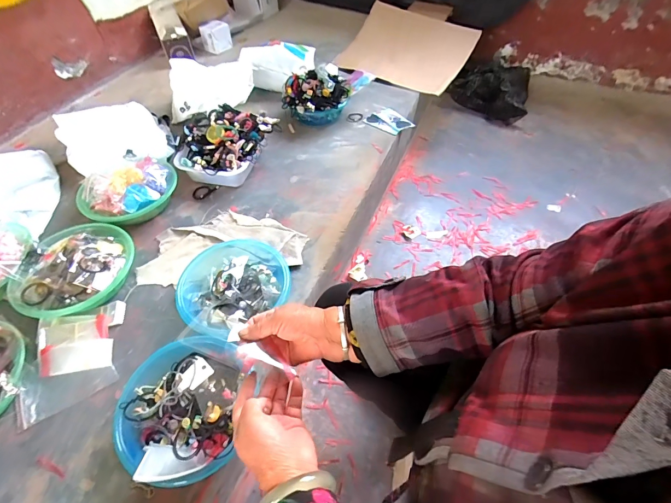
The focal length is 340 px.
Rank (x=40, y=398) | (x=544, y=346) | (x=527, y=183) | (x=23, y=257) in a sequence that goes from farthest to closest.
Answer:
(x=527, y=183), (x=23, y=257), (x=40, y=398), (x=544, y=346)

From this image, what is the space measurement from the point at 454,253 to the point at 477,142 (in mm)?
617

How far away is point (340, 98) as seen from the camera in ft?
3.668

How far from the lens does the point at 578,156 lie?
1.337m

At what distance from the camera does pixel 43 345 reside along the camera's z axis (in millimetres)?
671

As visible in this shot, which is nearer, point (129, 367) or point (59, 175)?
point (129, 367)

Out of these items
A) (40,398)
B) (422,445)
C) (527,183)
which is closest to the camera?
(422,445)

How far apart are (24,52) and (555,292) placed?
167.2cm

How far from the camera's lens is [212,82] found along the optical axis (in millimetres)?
1194

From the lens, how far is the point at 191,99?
1.168 metres

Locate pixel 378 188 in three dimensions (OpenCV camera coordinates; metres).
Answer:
(0.134, -0.197, 1.075)

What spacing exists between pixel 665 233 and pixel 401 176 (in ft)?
3.802

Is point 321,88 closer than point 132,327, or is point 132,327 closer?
point 132,327

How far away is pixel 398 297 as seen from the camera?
389 mm

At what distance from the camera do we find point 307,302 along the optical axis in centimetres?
77.9

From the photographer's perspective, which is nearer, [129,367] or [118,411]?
[118,411]

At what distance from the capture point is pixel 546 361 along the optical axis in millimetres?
229

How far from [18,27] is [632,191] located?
2.165 m

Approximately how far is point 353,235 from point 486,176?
665 mm

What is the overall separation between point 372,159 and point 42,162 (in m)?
0.984

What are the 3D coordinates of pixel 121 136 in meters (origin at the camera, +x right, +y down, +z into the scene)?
(-0.655, -0.351, 1.044)

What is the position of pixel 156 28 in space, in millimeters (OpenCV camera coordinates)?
(-805, -1004, 1537)

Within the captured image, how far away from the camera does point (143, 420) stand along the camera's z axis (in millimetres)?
563
